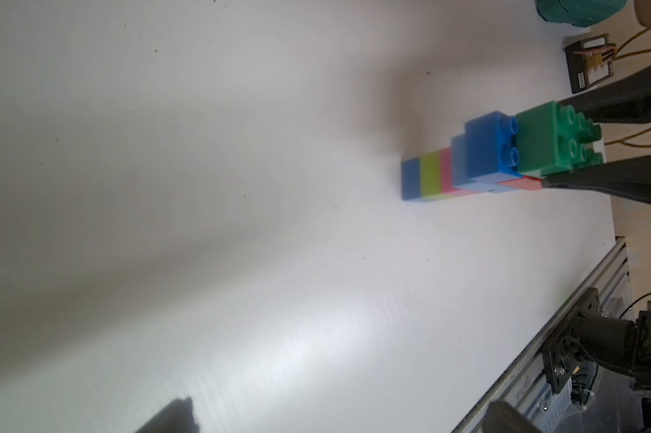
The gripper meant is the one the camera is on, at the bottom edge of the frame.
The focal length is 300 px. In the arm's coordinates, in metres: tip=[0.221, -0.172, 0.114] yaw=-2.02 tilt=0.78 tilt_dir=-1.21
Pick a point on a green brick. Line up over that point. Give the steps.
Green brick: at (556, 136)
Spot straight below the gripper: (244, 345)
Gap right in the picture: about 0.125 m
Gap up in the picture: about 0.108 m
Picture right, in the arm's axes = (cos(yaw), sin(yaw)) = (cos(-2.02), sin(-2.02)) = (-0.434, -0.901)
Picture up, in the arm's axes = (-sin(yaw), cos(yaw)) = (0.901, -0.434)
Move = gap right * picture right + gap up * picture up = 0.125 * (-0.434, -0.901) + 0.108 * (0.901, -0.434) = (0.043, -0.159) m
Goal = tip + move = (0.221, -0.172) + (0.043, -0.159) = (0.264, -0.331) m
Length of the move = sqrt(0.043^2 + (-0.159)^2) = 0.165 m
Lined up before the move (within 0.02 m)? 0.165 >= 0.02, so no
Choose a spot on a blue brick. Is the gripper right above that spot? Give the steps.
Blue brick: at (490, 131)
Spot straight below the gripper: (244, 345)
Gap right in the picture: about 0.114 m
Gap up in the picture: about 0.118 m
Picture right, in the arm's axes = (cos(yaw), sin(yaw)) = (cos(-2.02), sin(-2.02)) = (-0.434, -0.901)
Picture up, in the arm's axes = (-sin(yaw), cos(yaw)) = (0.901, -0.434)
Move = gap right * picture right + gap up * picture up = 0.114 * (-0.434, -0.901) + 0.118 * (0.901, -0.434) = (0.057, -0.154) m
Goal = tip + move = (0.221, -0.172) + (0.057, -0.154) = (0.278, -0.326) m
Length of the move = sqrt(0.057^2 + (-0.154)^2) = 0.164 m
Lined up (within 0.02 m)? 0.164 >= 0.02, so no
